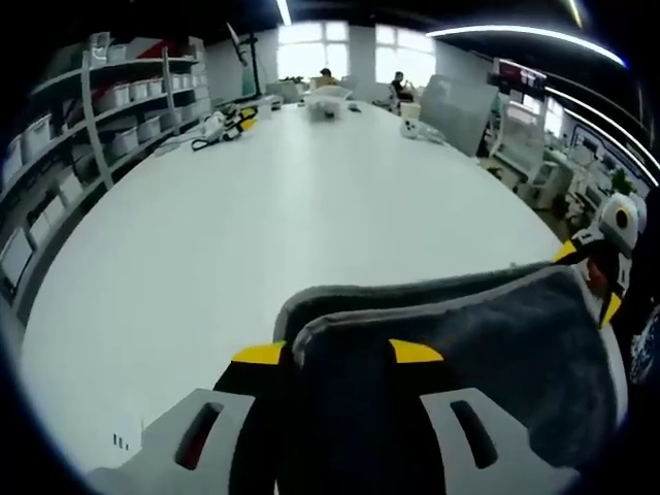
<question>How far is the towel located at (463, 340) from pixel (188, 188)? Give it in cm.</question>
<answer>roughly 48.8 cm</answer>
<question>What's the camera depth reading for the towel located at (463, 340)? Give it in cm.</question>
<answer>roughly 12.3 cm</answer>
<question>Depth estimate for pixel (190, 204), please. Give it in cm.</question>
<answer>roughly 30.9 cm</answer>
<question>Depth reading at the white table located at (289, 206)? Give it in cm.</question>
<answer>roughly 28.6 cm</answer>
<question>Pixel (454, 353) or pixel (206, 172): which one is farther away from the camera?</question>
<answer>pixel (206, 172)</answer>
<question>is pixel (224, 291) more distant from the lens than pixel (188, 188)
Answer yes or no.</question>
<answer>no</answer>
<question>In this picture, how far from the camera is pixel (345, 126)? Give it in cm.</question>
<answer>roughly 65.4 cm</answer>
